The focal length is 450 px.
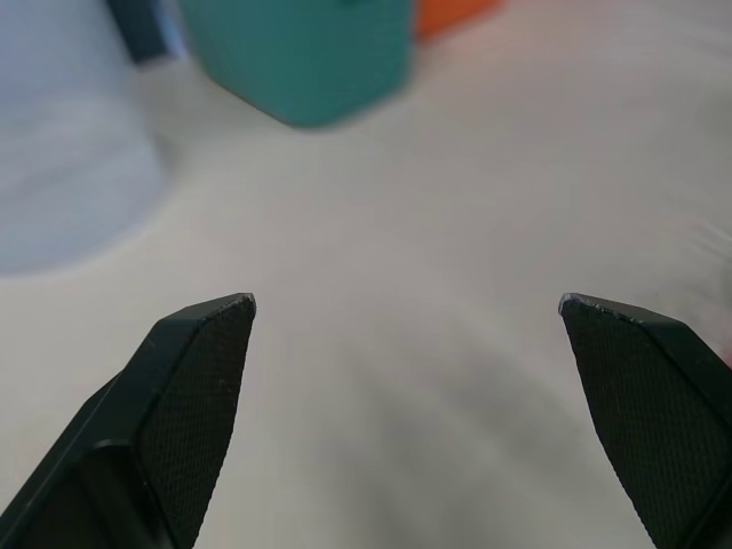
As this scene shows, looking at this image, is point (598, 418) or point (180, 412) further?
point (598, 418)

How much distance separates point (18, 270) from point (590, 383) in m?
0.36

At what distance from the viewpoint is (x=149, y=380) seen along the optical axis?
0.06 meters

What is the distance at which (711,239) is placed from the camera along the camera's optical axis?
29.3cm

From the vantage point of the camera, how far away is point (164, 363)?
6.5cm

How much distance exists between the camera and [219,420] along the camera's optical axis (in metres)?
0.08

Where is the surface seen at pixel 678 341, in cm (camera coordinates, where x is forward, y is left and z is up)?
(7.0, -4.8, -1.0)

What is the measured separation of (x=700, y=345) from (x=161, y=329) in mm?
84

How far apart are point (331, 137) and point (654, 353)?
36.9 centimetres

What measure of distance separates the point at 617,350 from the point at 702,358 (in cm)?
1.4

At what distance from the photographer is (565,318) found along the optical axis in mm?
97

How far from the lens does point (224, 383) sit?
8.1cm

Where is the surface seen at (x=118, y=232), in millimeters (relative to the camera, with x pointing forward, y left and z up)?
(322, 180, 31)

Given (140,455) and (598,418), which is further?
(598,418)

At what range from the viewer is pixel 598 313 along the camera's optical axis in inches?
3.34

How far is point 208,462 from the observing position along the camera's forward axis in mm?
73

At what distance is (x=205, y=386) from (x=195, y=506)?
1.8cm

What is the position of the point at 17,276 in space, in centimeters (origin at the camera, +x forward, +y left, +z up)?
(30.4, 23.8, 0.0)

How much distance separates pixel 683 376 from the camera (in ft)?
0.21

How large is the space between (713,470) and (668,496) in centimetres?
1.1
